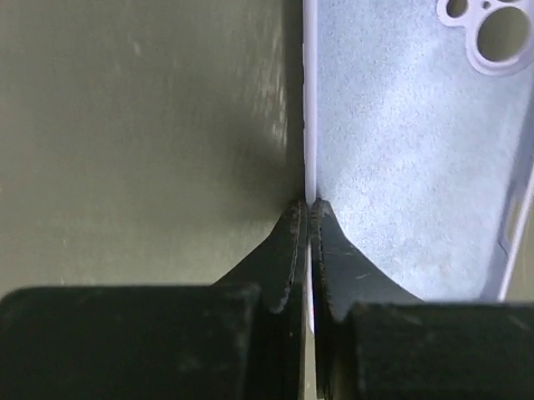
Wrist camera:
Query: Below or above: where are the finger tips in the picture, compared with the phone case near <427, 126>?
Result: Below.
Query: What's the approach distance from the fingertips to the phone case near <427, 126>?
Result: 0.024 meters.
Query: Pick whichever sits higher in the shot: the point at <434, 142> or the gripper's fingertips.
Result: The point at <434, 142>.
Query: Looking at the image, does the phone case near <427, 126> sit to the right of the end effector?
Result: Yep.
